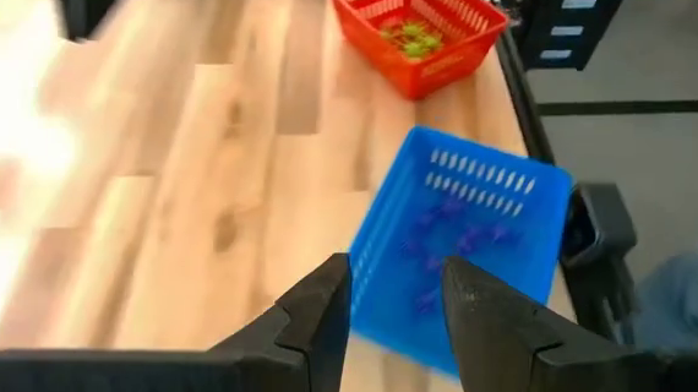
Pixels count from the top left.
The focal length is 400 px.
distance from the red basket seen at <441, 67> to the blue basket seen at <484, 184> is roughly 5.1 in
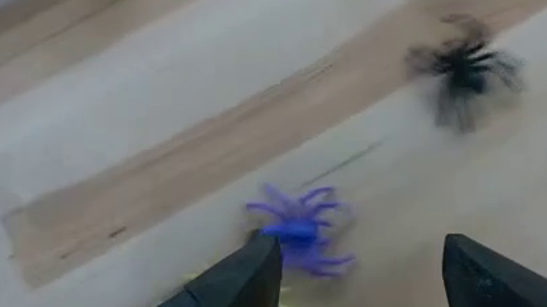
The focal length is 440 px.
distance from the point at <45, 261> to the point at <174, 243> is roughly 1.5 in
